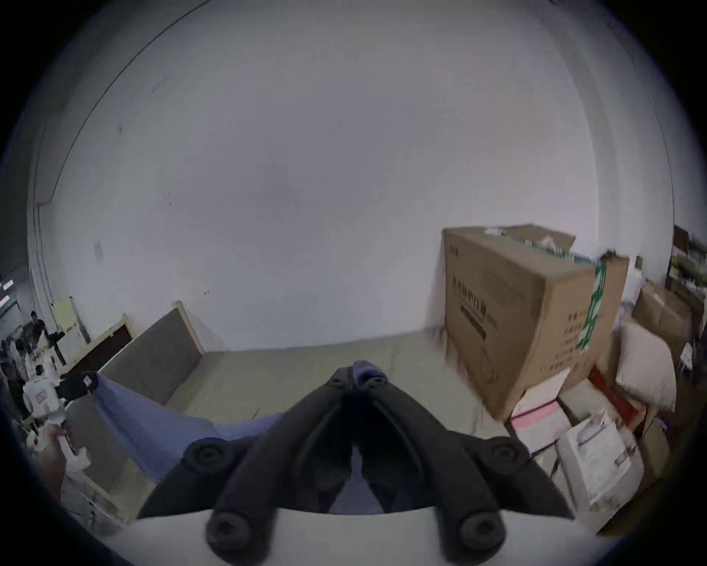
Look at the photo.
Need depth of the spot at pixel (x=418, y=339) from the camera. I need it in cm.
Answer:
98.1 cm, roughly.
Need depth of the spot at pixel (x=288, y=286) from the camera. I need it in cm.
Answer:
97.1 cm, roughly.
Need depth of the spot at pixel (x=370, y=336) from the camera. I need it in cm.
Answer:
106.6 cm, roughly.
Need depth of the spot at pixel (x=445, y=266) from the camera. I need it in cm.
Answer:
93.4 cm, roughly.
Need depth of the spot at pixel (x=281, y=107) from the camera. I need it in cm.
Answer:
66.1 cm, roughly.
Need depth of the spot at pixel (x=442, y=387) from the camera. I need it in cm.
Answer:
67.9 cm, roughly.
